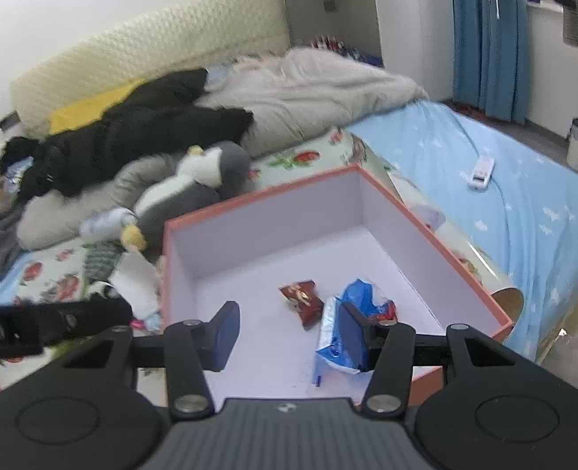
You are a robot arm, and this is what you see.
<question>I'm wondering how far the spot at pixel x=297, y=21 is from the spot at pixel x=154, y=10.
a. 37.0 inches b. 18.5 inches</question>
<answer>a.</answer>
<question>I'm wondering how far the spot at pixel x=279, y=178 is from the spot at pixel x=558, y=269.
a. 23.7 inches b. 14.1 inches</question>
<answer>a.</answer>
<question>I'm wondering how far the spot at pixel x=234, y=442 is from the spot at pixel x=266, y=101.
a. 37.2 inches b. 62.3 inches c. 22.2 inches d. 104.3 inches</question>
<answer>a.</answer>
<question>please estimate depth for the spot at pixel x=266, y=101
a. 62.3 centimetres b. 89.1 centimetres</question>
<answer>b.</answer>
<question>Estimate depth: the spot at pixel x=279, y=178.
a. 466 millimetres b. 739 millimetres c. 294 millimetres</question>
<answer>b.</answer>
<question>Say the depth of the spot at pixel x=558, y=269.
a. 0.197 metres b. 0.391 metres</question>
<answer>b.</answer>
